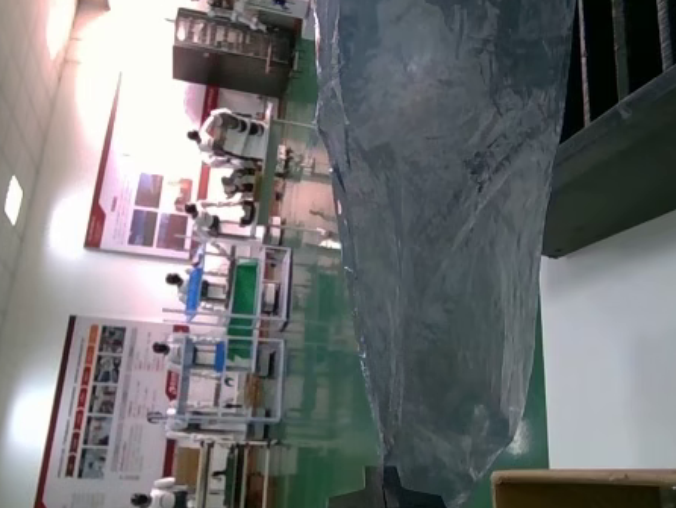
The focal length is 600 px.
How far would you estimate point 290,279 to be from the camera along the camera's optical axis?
6.06 meters

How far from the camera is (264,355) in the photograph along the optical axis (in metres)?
5.97

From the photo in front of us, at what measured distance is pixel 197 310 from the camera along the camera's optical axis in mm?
5906

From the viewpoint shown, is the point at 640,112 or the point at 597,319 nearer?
the point at 640,112

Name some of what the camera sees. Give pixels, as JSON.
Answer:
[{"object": "bag", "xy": [441, 179]}]

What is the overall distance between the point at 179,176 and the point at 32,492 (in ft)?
11.63

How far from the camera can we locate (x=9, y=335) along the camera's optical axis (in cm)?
617.3

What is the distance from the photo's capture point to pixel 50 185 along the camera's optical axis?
650.9 centimetres

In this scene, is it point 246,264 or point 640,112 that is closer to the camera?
point 640,112

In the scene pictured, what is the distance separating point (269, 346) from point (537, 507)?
5636mm

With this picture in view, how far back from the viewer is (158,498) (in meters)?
5.77

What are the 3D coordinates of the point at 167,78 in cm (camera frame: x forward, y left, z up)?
(688.9, 193.9, 200.1)

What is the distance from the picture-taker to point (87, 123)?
21.947 feet

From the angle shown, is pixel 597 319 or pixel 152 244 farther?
pixel 152 244

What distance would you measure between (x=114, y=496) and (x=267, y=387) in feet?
6.23

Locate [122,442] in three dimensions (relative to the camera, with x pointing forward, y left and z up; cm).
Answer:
(604.4, 218.6, -190.7)

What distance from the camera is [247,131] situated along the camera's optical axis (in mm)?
4697

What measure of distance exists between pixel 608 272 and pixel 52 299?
6.58m
